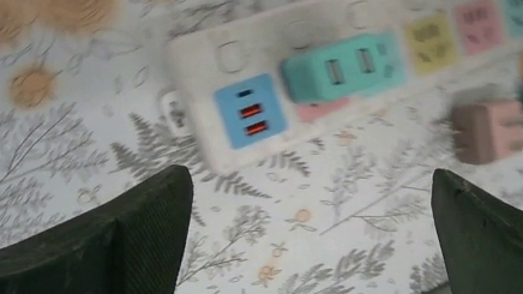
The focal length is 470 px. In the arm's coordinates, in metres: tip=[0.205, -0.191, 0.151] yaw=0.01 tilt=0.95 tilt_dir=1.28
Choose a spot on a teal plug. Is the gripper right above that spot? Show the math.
Teal plug: pixel (336, 71)
Spot straight below the gripper: (230, 155)
Error right in the picture ~ 0.041 m
Error up in the picture ~ 0.043 m
Picture right, in the arm's axes = (cos(yaw), sin(yaw)) = (cos(0.01), sin(0.01)) = (1.000, 0.010)
Picture up, in the arm's axes = (-sin(yaw), cos(yaw)) = (-0.010, 1.000)
Move = error right * picture right + error up * picture up = 0.041 * (1.000, 0.010) + 0.043 * (-0.010, 1.000) = (0.041, 0.043) m
Target = tip + move = (0.205, -0.191) + (0.041, 0.043) = (0.246, -0.148) m
Distance to move = sqrt(0.041**2 + 0.043**2) = 0.059 m
Lined up (within 0.02 m)? 0.059 >= 0.02, so no
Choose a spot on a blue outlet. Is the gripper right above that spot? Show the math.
Blue outlet: pixel (247, 103)
Spot straight below the gripper: (230, 155)
Error right in the picture ~ 0.009 m
Error up in the picture ~ 0.029 m
Picture right, in the arm's axes = (cos(yaw), sin(yaw)) = (cos(0.01), sin(0.01)) = (1.000, 0.010)
Picture up, in the arm's axes = (-sin(yaw), cos(yaw)) = (-0.010, 1.000)
Move = error right * picture right + error up * picture up = 0.009 * (1.000, 0.010) + 0.029 * (-0.010, 1.000) = (0.009, 0.029) m
Target = tip + move = (0.205, -0.191) + (0.009, 0.029) = (0.214, -0.162) m
Distance to move = sqrt(0.009**2 + 0.029**2) = 0.030 m
Lined up (within 0.02 m)? 0.030 >= 0.02, so no
